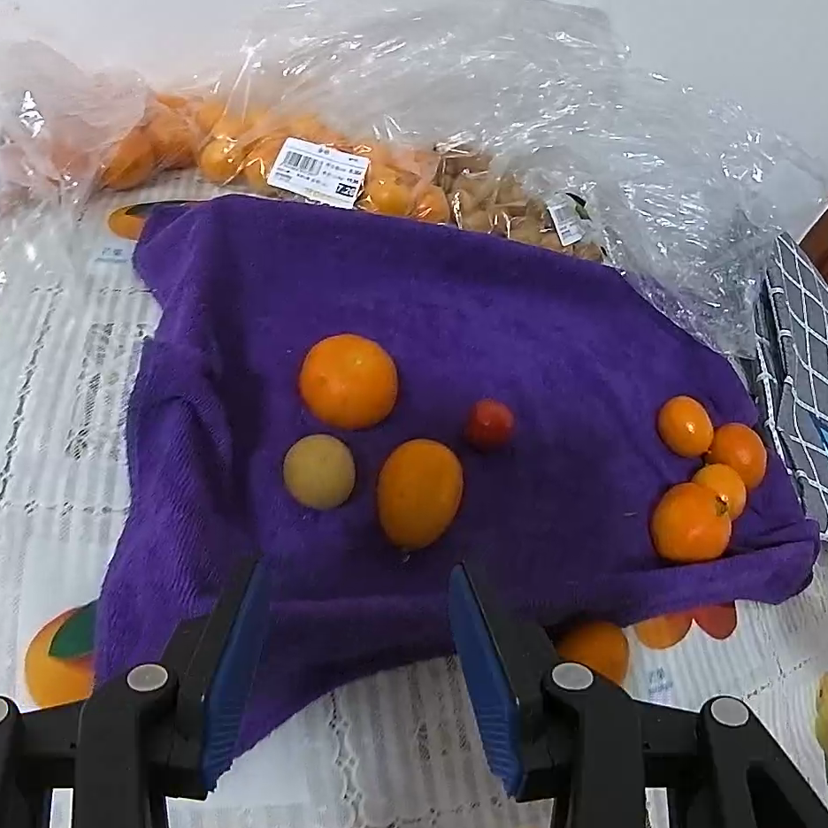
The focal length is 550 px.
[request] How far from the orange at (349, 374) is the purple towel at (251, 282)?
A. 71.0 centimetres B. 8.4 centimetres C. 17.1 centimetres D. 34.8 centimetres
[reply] B. 8.4 centimetres
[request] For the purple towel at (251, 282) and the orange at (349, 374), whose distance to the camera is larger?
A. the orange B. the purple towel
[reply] B. the purple towel
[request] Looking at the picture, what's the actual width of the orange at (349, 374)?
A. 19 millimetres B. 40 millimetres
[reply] B. 40 millimetres
